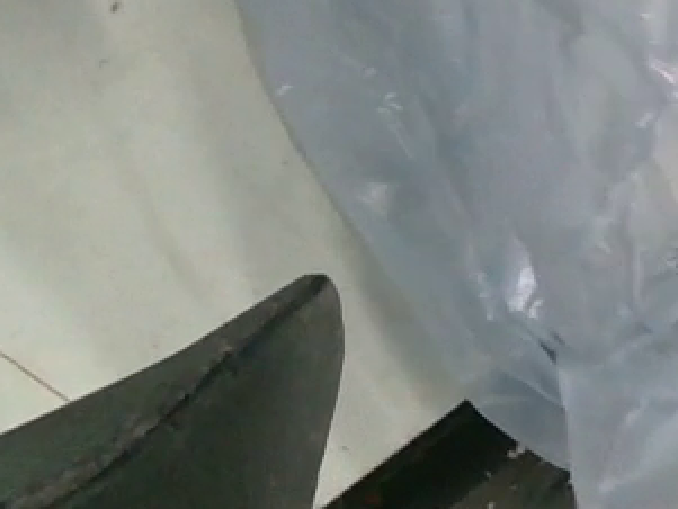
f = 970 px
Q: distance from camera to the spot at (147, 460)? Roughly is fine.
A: around 10 cm
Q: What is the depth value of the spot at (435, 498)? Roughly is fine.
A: around 23 cm
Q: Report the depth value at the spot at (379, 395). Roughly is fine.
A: around 22 cm
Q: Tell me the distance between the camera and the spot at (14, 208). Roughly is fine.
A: around 18 cm
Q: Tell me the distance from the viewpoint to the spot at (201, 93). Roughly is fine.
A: around 19 cm
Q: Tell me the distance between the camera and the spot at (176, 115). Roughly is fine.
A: around 19 cm
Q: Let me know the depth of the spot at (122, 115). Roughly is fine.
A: around 19 cm
